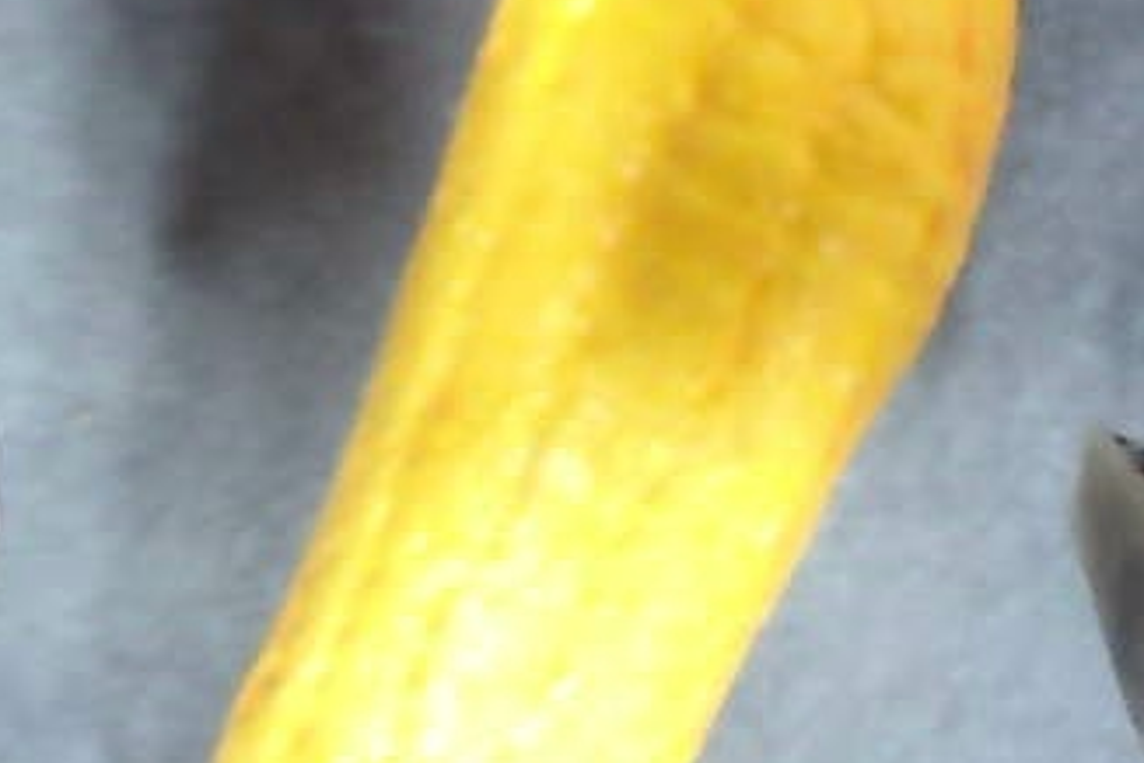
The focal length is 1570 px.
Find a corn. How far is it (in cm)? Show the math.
Position in the image: (610, 484)
Endpoints: (384, 336), (827, 501)
Apparent span = sqrt((827 - 384)^2 + (501 - 336)^2) = 473 px
Actual span: about 3.7 cm
Distance from the camera = focal length * actual span / apparent span = 1570 * 3.7 / 473 = 12.3 cm
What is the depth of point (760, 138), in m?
0.11
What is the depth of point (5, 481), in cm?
12.5
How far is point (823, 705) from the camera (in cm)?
15.8
